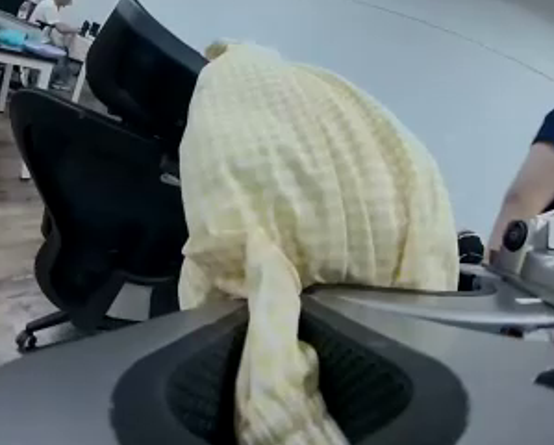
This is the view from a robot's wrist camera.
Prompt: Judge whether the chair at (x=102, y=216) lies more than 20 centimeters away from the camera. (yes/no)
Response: yes

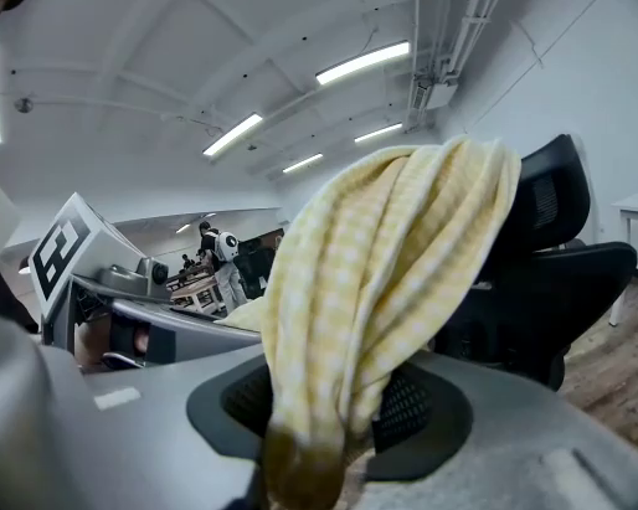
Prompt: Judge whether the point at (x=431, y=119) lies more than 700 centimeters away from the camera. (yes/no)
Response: no

